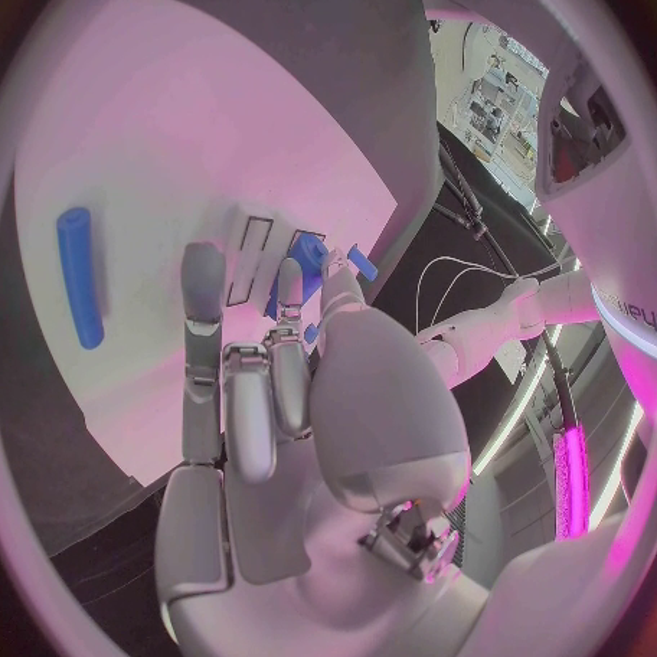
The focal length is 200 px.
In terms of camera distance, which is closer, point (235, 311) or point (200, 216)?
point (200, 216)

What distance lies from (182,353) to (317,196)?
0.144 metres

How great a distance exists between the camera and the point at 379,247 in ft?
1.200

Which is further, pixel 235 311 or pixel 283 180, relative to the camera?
pixel 235 311

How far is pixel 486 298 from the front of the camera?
80.8 cm

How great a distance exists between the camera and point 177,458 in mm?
216

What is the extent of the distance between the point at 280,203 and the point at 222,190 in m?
0.044

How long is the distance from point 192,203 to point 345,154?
0.117 metres

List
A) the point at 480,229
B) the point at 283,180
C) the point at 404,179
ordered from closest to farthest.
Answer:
the point at 283,180 < the point at 404,179 < the point at 480,229

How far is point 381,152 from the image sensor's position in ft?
0.537

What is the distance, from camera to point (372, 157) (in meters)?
0.159

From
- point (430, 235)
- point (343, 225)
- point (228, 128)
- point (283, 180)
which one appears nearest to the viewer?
point (228, 128)

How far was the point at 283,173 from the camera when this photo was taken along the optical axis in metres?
0.102

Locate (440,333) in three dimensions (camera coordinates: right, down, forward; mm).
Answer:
(219, 9, 344)

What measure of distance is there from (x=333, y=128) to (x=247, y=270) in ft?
0.320

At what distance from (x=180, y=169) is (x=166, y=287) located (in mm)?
53

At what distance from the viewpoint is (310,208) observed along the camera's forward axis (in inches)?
5.59

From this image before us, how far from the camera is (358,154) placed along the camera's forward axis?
0.464 feet

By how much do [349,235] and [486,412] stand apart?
1188mm

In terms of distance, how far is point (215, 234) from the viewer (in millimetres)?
92

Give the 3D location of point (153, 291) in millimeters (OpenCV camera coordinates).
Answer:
(-94, -15, 78)

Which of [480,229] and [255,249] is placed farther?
[480,229]

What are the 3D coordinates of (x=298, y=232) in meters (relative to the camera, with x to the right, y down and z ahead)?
(-0.020, -0.052, 0.123)
